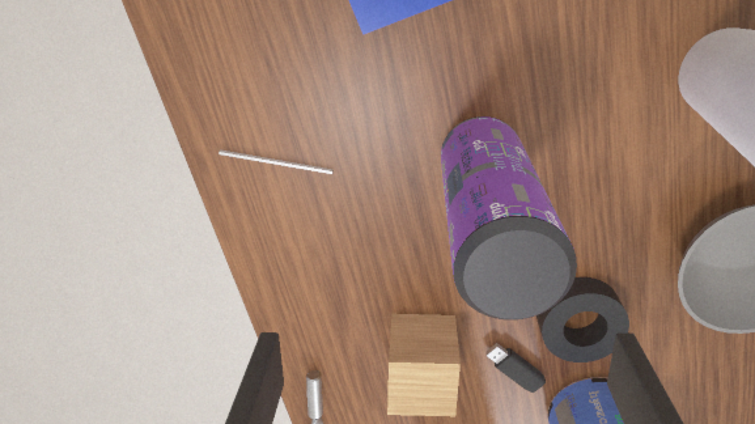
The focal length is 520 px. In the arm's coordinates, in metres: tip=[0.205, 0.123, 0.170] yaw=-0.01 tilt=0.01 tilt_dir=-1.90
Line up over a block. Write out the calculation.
Block: at (423, 365)
Going straight down, the gripper lands at: (430, 124)
Offset right in the image ≈ -0.003 m
Offset up in the image ≈ -0.154 m
Image right, in the arm's axes = (cos(yaw), sin(yaw)) = (cos(-0.01), sin(-0.01)) = (1.000, -0.010)
Image up, in the arm's axes = (-sin(yaw), cos(yaw)) = (0.010, 1.000)
Move = offset right × image right + offset up × image up = -0.003 × (1.000, -0.010) + (-0.154) × (0.010, 1.000) = (-0.005, -0.154) m
New position = tip + move = (0.205, 0.123) + (-0.005, -0.154) = (0.200, -0.031) m
Length of the move = √((-0.005)² + (-0.154)²) = 0.154 m
Lined up already (within 0.02 m)? 0.154 ≥ 0.02, so no
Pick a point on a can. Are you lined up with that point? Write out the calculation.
Can: at (501, 224)
Going straight down, the gripper lands at: (430, 124)
Offset right in the image ≈ 0.026 m
Offset up in the image ≈ 0.005 m (measured in the arm's xy plane; from this camera angle, the point appears below the landing spot)
Image right, in the arm's axes = (cos(yaw), sin(yaw)) = (cos(-0.01), sin(-0.01)) = (1.000, -0.010)
Image up, in the arm's axes = (-sin(yaw), cos(yaw)) = (0.010, 1.000)
Move = offset right × image right + offset up × image up = 0.026 × (1.000, -0.010) + 0.005 × (0.010, 1.000) = (0.026, 0.005) m
New position = tip + move = (0.205, 0.123) + (0.026, 0.005) = (0.231, 0.128) m
Length of the move = √(0.026² + 0.005²) = 0.026 m
Lined up (within 0.02 m)? 0.026 ≥ 0.02, so no
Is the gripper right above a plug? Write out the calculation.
Plug: at (516, 368)
Going straight down, the gripper lands at: (430, 124)
Offset right in the image ≈ 0.069 m
Offset up in the image ≈ -0.194 m
Image right, in the arm's axes = (cos(yaw), sin(yaw)) = (cos(-0.01), sin(-0.01)) = (1.000, -0.010)
Image up, in the arm's axes = (-sin(yaw), cos(yaw)) = (0.010, 1.000)
Move = offset right × image right + offset up × image up = 0.069 × (1.000, -0.010) + (-0.194) × (0.010, 1.000) = (0.067, -0.195) m
New position = tip + move = (0.205, 0.123) + (0.067, -0.195) = (0.272, -0.072) m
Length of the move = √(0.067² + (-0.195)²) = 0.206 m
Lined up (within 0.02 m)? 0.206 ≥ 0.02, so no
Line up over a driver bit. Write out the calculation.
Driver bit: at (276, 161)
Going straight down, the gripper lands at: (430, 124)
Offset right in the image ≈ -0.101 m
Offset up in the image ≈ -0.025 m
Image right, in the arm's axes = (cos(yaw), sin(yaw)) = (cos(-0.01), sin(-0.01)) = (1.000, -0.010)
Image up, in the arm's axes = (-sin(yaw), cos(yaw)) = (0.010, 1.000)
Move = offset right × image right + offset up × image up = -0.101 × (1.000, -0.010) + (-0.025) × (0.010, 1.000) = (-0.101, -0.024) m
New position = tip + move = (0.205, 0.123) + (-0.101, -0.024) = (0.104, 0.099) m
Length of the move = √((-0.101)² + (-0.024)²) = 0.104 m
Lined up already (within 0.02 m)? 0.104 ≥ 0.02, so no
